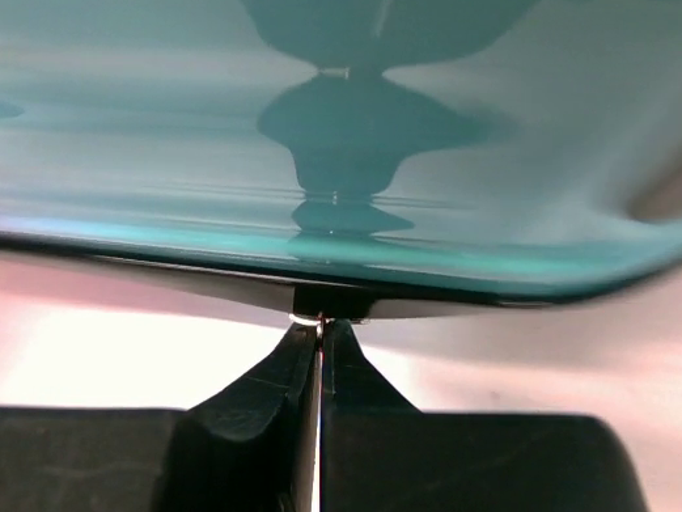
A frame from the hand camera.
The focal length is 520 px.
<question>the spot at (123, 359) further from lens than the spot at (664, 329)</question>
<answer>yes</answer>
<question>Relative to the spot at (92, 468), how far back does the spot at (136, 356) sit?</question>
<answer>approx. 223 millimeters</answer>
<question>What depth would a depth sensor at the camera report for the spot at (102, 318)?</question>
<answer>approx. 262 millimeters</answer>
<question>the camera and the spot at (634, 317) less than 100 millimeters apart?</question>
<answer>no</answer>
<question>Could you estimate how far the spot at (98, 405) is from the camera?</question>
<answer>approx. 253 millimeters</answer>
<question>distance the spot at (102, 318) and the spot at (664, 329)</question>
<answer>approx. 264 millimeters</answer>
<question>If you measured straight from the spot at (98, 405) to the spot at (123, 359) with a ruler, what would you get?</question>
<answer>approx. 25 millimeters</answer>
